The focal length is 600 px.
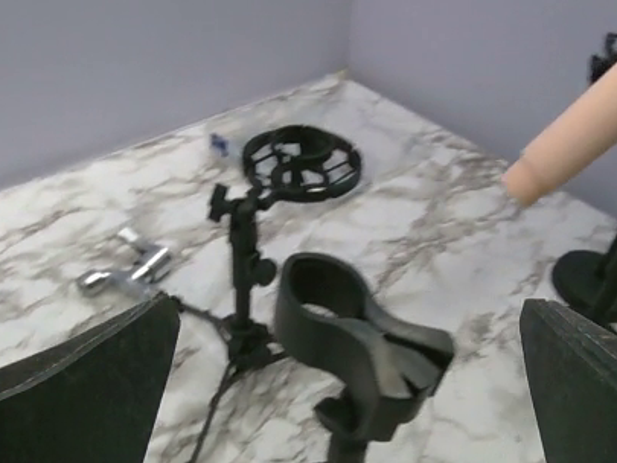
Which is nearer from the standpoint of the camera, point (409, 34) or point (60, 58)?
point (60, 58)

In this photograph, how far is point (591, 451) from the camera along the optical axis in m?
0.098

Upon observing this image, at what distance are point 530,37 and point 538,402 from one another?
806 millimetres

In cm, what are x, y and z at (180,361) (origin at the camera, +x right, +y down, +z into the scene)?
(-11.4, 11.8, 55.3)

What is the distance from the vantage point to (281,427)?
507 millimetres

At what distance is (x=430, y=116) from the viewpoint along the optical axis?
99.9cm

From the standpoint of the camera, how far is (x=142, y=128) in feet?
2.740

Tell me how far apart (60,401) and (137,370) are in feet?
0.104

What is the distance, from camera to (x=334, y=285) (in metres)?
0.317

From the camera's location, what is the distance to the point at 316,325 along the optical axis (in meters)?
0.286

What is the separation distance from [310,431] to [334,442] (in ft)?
0.575

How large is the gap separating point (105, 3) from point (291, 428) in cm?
51.8

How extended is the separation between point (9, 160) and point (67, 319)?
0.245 m

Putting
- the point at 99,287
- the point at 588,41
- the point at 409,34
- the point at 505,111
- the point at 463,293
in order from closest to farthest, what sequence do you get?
the point at 99,287
the point at 463,293
the point at 588,41
the point at 505,111
the point at 409,34

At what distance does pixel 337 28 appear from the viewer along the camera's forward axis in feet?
3.339

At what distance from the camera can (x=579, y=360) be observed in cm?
10.4

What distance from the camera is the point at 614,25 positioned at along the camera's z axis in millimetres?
734

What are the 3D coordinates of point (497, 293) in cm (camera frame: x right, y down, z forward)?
(21.4, 7.0, 65.5)

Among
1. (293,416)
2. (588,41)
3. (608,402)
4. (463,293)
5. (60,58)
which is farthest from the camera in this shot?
(588,41)

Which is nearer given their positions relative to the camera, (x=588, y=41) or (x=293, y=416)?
(x=293, y=416)

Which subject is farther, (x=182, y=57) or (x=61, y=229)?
(x=182, y=57)

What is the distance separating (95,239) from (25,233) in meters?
0.071

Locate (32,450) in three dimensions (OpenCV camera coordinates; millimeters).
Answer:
(-40, 32, 91)
